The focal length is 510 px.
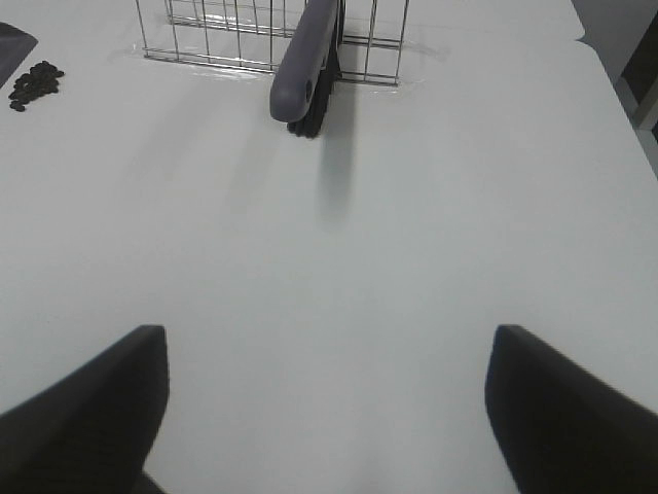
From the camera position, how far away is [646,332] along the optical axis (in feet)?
1.283

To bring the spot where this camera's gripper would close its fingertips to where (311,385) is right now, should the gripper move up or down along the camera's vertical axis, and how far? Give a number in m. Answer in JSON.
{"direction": "down", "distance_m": 0.075}

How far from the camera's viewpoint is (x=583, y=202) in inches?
18.89

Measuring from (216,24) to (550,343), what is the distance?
527 millimetres

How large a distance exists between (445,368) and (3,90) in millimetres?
511

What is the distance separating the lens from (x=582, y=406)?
84mm

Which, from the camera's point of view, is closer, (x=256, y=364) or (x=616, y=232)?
(x=256, y=364)

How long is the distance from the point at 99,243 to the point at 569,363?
39.4cm

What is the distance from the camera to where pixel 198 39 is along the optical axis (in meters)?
0.620

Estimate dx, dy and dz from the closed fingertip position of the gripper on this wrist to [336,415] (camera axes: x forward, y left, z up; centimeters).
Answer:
(21.7, -0.5, -9.0)

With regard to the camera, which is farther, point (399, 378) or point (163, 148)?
point (163, 148)

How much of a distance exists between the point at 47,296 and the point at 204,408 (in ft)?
0.491

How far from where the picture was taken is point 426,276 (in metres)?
0.414

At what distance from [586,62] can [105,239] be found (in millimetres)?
579

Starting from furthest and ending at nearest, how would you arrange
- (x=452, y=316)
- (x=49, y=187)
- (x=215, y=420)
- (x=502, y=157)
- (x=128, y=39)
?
(x=128, y=39) > (x=502, y=157) > (x=49, y=187) > (x=452, y=316) > (x=215, y=420)

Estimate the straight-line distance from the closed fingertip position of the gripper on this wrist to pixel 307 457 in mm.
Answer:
228

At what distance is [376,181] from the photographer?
482 millimetres

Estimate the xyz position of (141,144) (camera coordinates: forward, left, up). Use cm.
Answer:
(49.5, 18.0, 8.1)

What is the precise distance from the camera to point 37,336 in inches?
14.29

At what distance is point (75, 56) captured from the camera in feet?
1.902

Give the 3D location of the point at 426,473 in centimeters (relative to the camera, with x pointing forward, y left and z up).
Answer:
(31.8, -5.9, -15.0)

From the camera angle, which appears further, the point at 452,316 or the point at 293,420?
the point at 452,316

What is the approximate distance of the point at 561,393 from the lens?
0.293ft

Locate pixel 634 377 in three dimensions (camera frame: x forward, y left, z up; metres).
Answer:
(0.366, -0.216, -0.104)

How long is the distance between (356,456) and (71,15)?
60.4cm

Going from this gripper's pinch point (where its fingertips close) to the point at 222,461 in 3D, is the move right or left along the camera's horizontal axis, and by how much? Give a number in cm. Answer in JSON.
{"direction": "left", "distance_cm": 6.5}

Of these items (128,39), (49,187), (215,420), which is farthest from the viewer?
(128,39)
